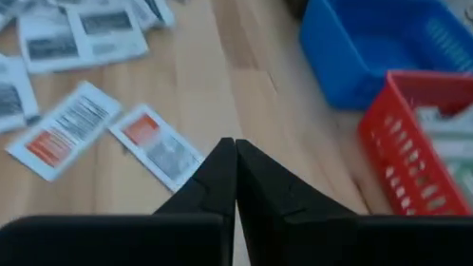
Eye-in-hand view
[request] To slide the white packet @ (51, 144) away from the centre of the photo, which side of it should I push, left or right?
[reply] Right.
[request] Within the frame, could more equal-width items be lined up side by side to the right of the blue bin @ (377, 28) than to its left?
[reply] No.
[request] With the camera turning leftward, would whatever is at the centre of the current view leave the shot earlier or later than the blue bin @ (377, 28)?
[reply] Later.
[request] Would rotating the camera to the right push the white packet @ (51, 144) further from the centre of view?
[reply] Yes.
